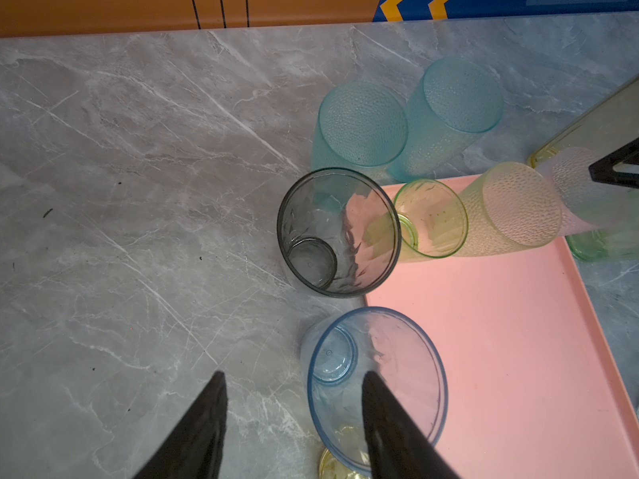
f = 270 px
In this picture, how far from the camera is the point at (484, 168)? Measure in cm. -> The range from the camera to the point at (484, 168) is 38.9 cm.
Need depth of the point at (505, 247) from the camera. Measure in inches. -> The point at (505, 247) appears at a camera distance of 10.0 in.
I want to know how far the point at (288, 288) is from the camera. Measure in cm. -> In this image, the depth of the point at (288, 288) is roughly 29.9 cm.
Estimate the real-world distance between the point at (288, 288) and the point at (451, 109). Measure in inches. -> The segment joining the point at (288, 288) and the point at (451, 109) has a length of 9.0 in.
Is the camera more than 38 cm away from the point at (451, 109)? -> No.
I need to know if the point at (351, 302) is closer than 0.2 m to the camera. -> No.
